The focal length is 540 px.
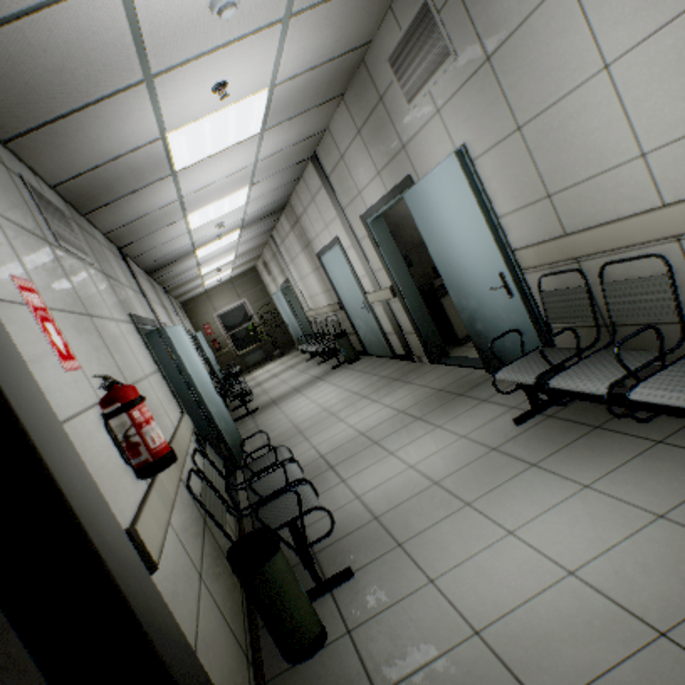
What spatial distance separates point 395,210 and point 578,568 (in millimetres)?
6183

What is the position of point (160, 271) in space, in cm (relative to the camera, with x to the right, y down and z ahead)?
(-359, -138, 1034)

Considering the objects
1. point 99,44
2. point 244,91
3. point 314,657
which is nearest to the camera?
point 314,657

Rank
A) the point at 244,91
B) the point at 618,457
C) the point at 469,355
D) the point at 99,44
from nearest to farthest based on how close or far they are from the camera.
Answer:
the point at 99,44
the point at 618,457
the point at 244,91
the point at 469,355

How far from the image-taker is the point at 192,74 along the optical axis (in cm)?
366

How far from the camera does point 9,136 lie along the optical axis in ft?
10.5

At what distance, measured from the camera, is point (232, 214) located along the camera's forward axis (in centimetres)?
868

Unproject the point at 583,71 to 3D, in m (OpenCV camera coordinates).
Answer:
(1.28, -1.45, 3.04)

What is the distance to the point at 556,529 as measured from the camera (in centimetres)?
276

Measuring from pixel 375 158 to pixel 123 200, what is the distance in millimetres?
2678

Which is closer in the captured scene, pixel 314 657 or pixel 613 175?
pixel 314 657

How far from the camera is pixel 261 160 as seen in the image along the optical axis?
658 centimetres

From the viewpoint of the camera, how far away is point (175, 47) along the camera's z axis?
10.6ft

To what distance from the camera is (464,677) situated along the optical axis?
6.95 ft

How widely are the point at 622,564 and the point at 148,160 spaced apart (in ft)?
14.8

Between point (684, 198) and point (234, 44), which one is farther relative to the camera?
point (234, 44)

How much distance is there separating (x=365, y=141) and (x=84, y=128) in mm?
3163

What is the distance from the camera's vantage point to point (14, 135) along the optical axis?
3.20 m

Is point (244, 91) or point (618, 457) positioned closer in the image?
point (618, 457)

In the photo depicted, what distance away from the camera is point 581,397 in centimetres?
353

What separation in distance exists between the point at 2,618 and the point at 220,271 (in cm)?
1374

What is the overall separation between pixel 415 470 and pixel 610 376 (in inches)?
67.1

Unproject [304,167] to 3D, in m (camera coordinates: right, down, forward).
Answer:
(-0.59, -2.60, 8.10)
